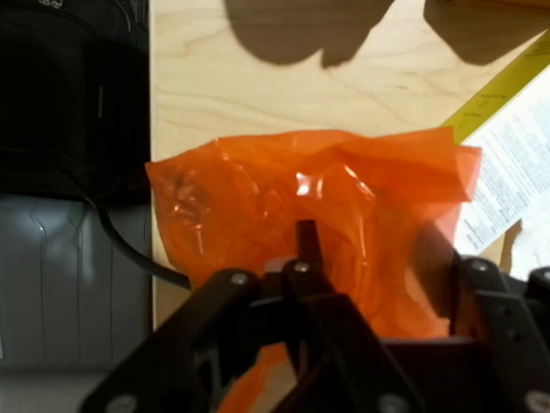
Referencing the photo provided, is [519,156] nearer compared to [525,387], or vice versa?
[525,387]

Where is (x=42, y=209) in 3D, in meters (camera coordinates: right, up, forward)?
(-0.412, -0.006, 0.764)

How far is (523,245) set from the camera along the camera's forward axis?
23.6 centimetres

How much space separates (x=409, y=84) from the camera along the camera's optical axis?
21.0cm

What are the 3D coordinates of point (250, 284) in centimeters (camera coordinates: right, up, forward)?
(-0.7, -2.2, 11.7)

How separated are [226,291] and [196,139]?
11.1 cm

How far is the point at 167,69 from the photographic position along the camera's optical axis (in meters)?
0.197

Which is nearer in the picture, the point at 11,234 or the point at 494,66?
the point at 494,66

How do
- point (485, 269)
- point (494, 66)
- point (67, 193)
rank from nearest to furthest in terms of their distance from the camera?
point (485, 269), point (494, 66), point (67, 193)

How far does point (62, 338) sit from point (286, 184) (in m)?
0.797

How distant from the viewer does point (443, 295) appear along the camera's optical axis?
137 millimetres

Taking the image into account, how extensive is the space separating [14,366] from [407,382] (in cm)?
94.8

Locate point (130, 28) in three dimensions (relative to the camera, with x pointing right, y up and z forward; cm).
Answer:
(-23.4, 28.9, 69.5)

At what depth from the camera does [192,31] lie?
0.638 ft

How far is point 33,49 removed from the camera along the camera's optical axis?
2.209 feet

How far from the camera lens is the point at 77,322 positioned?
80.4 cm

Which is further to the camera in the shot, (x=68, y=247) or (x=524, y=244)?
(x=68, y=247)

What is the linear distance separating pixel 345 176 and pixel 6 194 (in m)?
0.782

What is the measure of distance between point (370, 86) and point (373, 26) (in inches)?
1.10

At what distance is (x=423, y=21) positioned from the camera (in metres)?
0.204

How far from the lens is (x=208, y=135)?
206mm

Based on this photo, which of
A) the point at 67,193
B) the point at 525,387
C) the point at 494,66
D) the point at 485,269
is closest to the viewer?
the point at 525,387

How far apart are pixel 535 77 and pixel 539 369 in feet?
0.515
